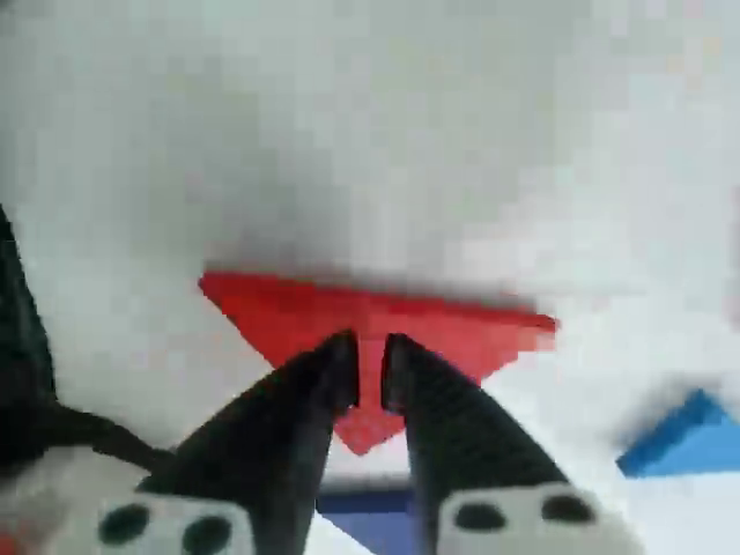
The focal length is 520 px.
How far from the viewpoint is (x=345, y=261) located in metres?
0.14

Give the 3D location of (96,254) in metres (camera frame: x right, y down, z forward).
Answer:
(-0.073, -0.006, 0.133)

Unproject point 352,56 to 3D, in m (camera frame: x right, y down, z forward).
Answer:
(-0.007, -0.051, 0.121)

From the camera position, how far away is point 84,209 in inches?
5.07

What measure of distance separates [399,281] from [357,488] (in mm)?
73

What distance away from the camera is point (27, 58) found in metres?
0.12

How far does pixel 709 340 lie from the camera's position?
152 millimetres

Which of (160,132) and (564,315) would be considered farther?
(564,315)

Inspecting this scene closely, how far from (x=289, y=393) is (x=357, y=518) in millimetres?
80

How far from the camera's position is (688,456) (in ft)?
0.54

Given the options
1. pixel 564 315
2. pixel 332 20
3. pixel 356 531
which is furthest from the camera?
pixel 356 531

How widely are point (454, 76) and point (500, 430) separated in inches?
3.18

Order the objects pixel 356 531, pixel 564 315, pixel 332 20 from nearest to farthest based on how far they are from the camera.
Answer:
1. pixel 332 20
2. pixel 564 315
3. pixel 356 531

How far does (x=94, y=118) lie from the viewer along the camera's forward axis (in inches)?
4.79

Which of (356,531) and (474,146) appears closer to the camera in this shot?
(474,146)

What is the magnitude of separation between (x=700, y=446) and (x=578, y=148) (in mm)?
103

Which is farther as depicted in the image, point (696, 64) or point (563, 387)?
point (563, 387)

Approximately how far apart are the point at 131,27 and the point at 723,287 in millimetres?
165

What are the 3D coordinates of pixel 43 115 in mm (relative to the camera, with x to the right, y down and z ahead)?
(-79, -38, 121)

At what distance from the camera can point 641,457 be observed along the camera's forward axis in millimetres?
165

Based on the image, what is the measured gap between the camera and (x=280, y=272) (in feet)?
0.45

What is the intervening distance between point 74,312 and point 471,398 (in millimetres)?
105

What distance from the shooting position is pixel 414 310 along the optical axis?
0.454 feet
